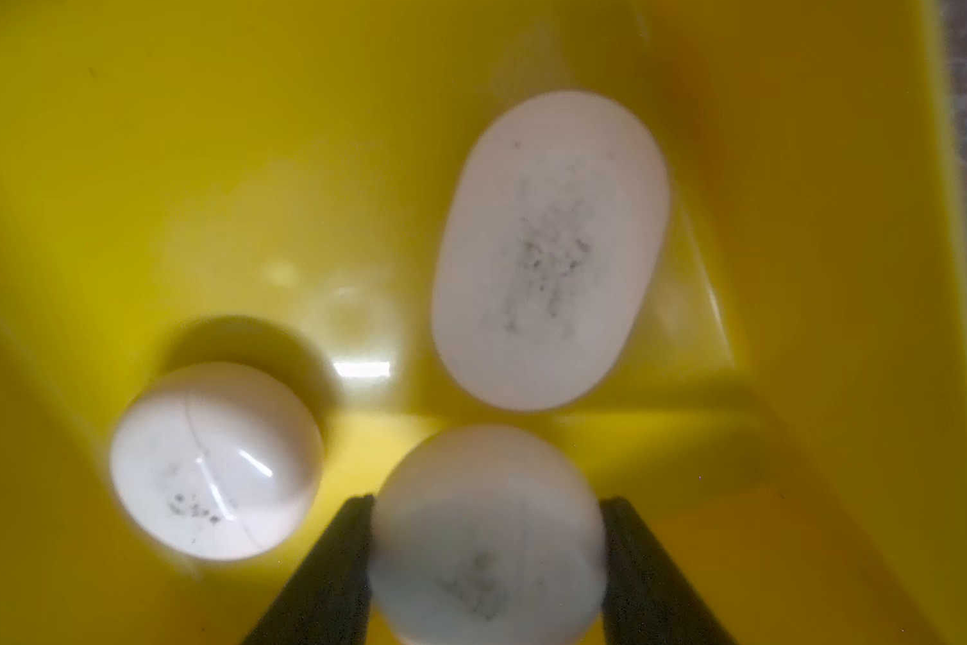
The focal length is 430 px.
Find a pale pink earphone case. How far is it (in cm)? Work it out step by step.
Position in the image: (488, 559)
Opposite edges: (372, 543), (605, 543)
Size in pixels = 605 − 372 = 233 px
Actual size ≈ 4.5 cm
Depth = focal length × actual size ÷ size in pixels = 430 × 4.5 ÷ 233 = 8.3 cm
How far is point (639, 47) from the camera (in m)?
0.095
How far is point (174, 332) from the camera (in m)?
0.115
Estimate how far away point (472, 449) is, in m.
0.088
